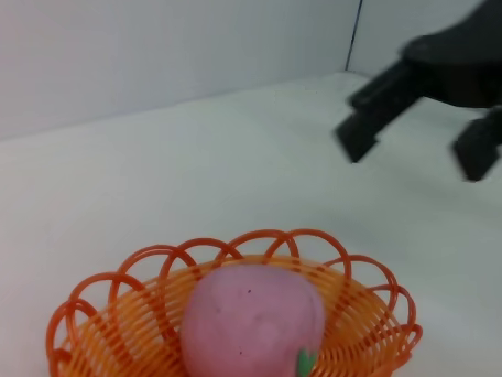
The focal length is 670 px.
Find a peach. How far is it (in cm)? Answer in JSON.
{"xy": [253, 336], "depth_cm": 26.0}
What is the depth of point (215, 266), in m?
0.311
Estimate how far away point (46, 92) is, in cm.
51.8
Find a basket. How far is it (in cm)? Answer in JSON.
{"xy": [130, 346], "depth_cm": 27.5}
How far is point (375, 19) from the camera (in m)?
0.885
